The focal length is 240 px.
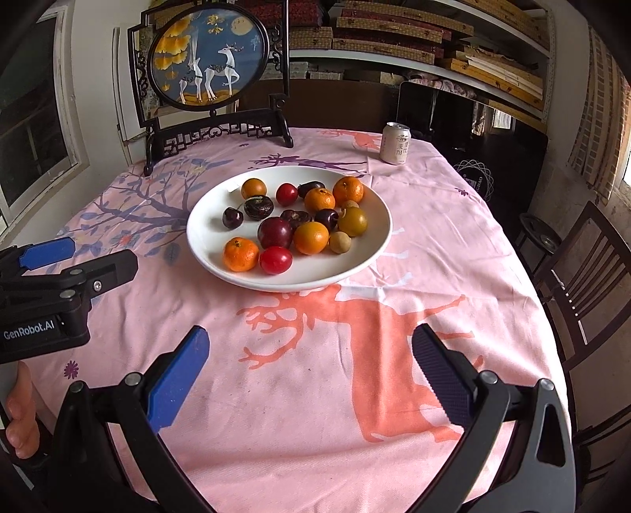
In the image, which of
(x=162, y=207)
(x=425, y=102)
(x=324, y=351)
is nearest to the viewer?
(x=324, y=351)

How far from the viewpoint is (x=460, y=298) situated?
0.24 m

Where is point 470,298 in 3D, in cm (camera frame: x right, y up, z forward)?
(18.4, -4.7, 23.6)

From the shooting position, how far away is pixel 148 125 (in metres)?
0.46

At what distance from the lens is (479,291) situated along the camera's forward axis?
24.3 cm

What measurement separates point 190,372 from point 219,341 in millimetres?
129

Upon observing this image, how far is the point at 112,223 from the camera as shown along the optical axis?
33.7cm

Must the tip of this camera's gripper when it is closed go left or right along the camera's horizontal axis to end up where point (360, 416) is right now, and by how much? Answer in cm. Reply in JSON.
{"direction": "right", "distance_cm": 3.7}

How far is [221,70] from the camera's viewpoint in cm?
43.4

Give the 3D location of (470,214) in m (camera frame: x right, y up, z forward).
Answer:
(0.277, 0.076, 0.355)

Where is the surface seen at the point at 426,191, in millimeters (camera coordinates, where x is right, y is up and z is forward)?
(213, 123, 404)

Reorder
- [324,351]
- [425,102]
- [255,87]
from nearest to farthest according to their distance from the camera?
[324,351]
[425,102]
[255,87]

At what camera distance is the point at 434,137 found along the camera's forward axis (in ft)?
3.37

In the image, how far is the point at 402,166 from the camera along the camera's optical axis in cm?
49.8

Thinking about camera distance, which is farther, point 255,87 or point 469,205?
point 255,87

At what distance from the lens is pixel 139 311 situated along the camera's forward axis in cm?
21.6

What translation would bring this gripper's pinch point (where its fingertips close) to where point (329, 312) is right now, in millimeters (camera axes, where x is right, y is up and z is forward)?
(15, -17, 102)

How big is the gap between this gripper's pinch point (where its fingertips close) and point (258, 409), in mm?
99

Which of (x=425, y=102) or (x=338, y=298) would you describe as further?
(x=425, y=102)

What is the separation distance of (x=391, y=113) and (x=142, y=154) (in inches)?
61.85

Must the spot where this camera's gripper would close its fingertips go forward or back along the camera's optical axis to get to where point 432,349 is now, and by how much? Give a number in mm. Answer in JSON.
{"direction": "back", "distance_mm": 42}

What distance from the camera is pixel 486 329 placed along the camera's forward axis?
0.671ft

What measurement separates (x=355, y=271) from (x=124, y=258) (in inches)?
7.38

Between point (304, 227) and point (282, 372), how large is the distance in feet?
0.50

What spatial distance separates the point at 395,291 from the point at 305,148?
444 mm

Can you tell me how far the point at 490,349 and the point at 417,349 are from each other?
159 mm

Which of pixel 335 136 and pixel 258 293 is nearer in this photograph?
pixel 258 293
